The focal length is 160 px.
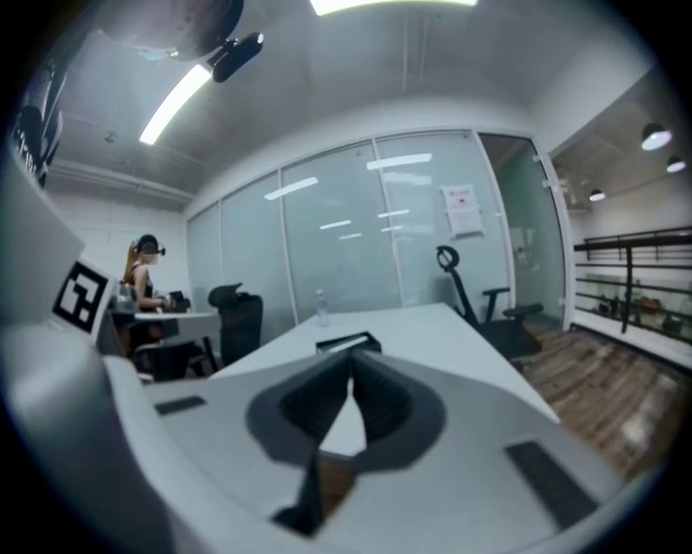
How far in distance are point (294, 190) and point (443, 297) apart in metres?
1.842

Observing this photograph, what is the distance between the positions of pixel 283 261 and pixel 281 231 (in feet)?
1.098

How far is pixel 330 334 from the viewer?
850 mm

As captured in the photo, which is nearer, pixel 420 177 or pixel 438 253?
pixel 438 253

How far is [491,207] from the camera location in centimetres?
116.9

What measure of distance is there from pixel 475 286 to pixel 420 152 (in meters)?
1.376

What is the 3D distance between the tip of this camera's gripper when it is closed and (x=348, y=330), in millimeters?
815

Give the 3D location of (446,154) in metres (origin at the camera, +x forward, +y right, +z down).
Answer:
(1.240, 0.941, -1.174)

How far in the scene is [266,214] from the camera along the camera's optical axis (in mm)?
1716

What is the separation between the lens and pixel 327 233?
5.059ft

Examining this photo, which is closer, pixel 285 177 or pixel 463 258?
pixel 463 258

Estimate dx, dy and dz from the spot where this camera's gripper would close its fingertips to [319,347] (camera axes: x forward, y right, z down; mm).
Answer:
(402, -94, 193)

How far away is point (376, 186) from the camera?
1.411m

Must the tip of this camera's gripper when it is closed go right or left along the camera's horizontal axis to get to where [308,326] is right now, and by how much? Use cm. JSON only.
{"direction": "left", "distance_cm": 26.9}

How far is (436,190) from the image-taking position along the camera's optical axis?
1.290 m

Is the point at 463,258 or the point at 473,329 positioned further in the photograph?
the point at 463,258

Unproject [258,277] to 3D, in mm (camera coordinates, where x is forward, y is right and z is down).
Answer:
(1768, -1071, 42)

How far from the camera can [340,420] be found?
29.6 cm

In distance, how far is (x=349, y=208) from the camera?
4.858 feet

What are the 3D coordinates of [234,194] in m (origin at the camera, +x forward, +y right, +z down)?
(1.856, -1.618, -1.115)

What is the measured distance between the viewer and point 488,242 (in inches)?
47.22

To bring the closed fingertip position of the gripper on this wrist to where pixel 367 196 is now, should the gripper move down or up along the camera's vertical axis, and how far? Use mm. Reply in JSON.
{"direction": "up", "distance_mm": 783}

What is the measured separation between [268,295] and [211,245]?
4.467 ft

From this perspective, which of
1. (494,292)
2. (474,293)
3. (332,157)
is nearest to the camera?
(494,292)

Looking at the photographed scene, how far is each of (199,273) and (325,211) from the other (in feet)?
7.741

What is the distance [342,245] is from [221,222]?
189.1 centimetres

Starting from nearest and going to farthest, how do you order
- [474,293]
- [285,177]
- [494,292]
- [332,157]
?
[494,292] < [474,293] < [332,157] < [285,177]
